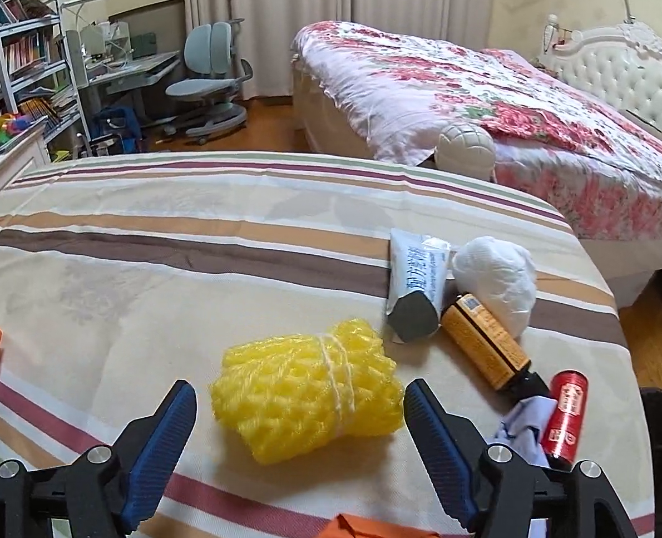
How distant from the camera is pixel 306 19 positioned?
2108 millimetres

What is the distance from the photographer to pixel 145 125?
2.160 m

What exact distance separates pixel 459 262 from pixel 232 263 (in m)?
0.141

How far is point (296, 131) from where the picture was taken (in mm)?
2111

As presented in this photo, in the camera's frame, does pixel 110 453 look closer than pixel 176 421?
Yes

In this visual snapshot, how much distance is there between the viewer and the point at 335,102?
837 mm

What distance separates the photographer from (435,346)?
17.5cm

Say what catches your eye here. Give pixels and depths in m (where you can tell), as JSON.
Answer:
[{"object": "amber bottle", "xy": [483, 341], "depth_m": 0.154}, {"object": "white wad", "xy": [494, 275], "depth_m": 0.168}, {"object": "red can", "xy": [566, 416], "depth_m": 0.122}, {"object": "yellow foam net roll", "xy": [309, 393]}, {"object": "grey-white tube", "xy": [414, 286], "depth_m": 0.160}, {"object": "pale lilac scrap", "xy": [519, 429], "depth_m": 0.118}]

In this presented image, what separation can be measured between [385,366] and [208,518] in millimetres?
94

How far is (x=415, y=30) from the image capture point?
2279 mm

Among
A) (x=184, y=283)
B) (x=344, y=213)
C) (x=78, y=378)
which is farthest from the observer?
(x=344, y=213)

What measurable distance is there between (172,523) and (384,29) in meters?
3.002

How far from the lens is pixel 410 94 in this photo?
0.581 meters

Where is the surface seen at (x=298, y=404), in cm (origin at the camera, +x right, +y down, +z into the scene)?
(-1.0, 4.5, 10.8)

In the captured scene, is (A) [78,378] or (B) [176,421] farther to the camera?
(A) [78,378]

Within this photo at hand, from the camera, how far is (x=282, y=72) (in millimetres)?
2394

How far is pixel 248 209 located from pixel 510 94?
81.9 centimetres

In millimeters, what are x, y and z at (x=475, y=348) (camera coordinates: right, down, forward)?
(73, 38, 158)
